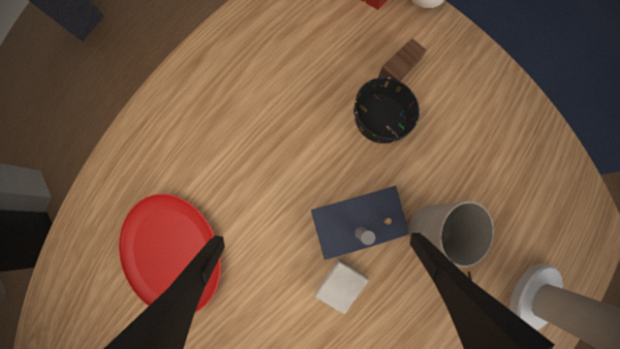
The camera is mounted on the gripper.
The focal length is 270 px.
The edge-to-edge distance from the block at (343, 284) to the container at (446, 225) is 5.8 centimeters.
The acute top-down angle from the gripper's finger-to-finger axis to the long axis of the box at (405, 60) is 45 deg.
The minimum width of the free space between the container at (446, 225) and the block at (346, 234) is 0.6 centimeters.
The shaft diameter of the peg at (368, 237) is 1.1 centimeters.
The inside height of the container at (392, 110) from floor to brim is 3.2 centimeters.
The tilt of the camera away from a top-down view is 8 deg.
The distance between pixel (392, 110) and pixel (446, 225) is 13.7 centimeters.
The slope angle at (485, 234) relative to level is 90 deg.
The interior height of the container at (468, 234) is 7.8 centimeters.
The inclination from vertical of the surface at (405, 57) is 90 deg.
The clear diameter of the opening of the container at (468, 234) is 5.0 centimeters.
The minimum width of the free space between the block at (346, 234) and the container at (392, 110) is 4.2 centimeters.
